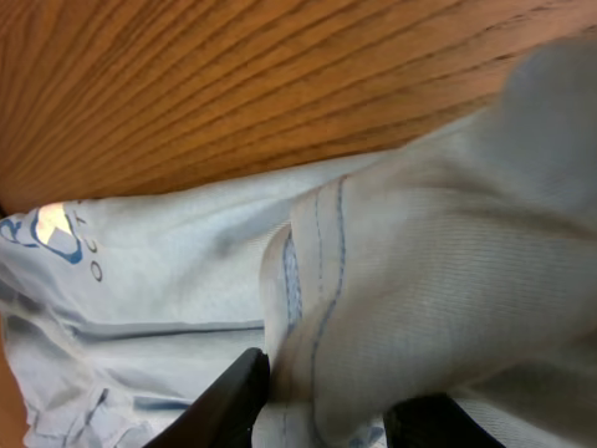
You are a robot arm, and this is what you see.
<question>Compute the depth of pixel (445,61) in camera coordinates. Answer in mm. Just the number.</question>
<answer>110</answer>
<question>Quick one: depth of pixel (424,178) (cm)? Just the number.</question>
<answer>10.8</answer>
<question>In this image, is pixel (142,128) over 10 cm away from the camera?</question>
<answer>Yes.</answer>
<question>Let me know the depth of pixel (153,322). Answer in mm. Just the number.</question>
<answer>240</answer>
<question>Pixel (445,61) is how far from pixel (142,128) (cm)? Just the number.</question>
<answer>15.6</answer>
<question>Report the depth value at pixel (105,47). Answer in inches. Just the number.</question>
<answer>8.3</answer>
